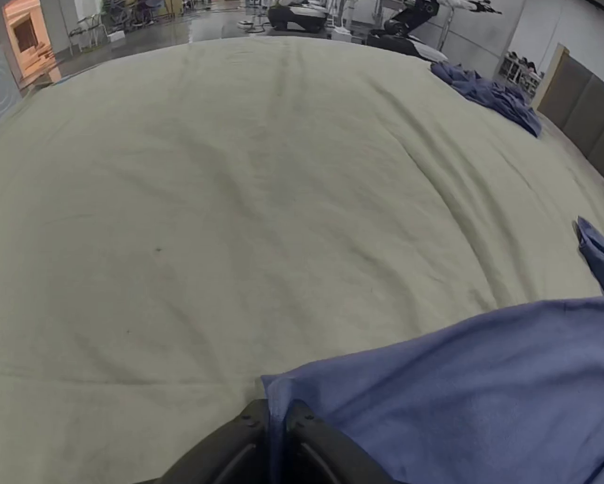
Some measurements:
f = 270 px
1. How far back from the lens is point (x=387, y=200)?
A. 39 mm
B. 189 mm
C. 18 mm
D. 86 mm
B
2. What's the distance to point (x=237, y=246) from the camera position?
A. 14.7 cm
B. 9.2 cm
A
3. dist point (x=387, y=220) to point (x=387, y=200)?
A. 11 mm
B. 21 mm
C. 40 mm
B
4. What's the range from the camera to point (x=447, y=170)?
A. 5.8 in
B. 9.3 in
B
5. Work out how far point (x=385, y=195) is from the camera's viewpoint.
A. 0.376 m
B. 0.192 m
B
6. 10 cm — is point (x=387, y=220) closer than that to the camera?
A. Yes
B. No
B
